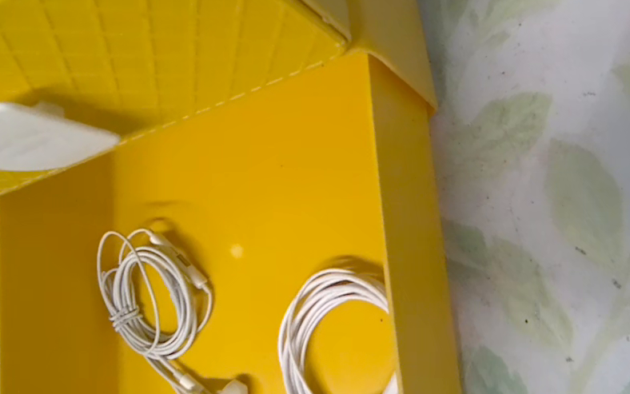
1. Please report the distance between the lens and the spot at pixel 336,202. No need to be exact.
Roughly 10 in.
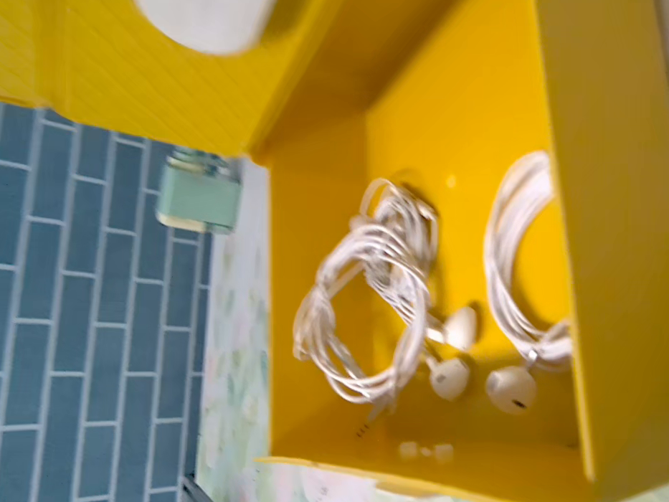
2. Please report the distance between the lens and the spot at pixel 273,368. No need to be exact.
Roughly 9 in.
